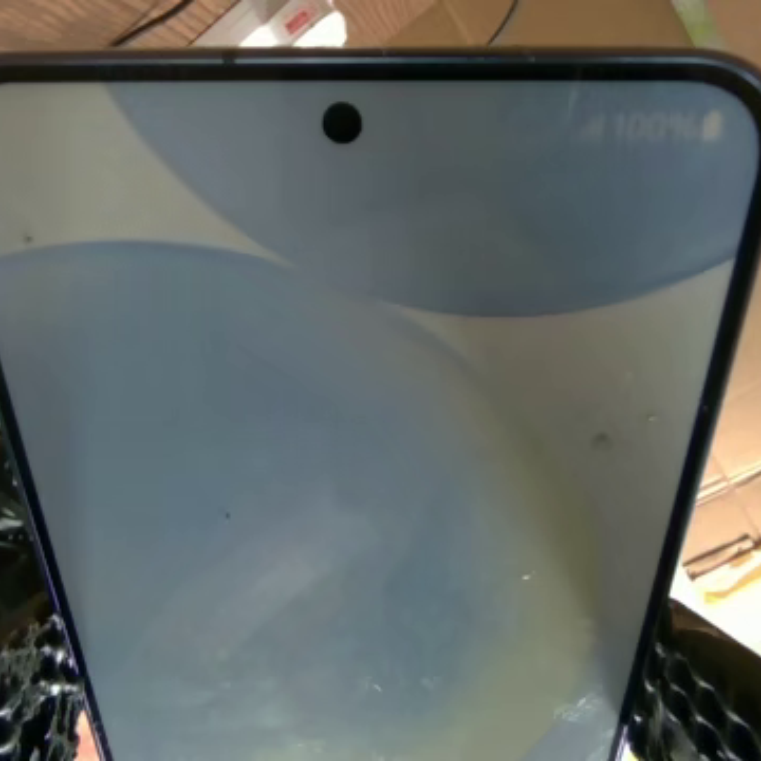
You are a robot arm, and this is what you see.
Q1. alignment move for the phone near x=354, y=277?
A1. 0.0 cm to the left and 5.3 cm up

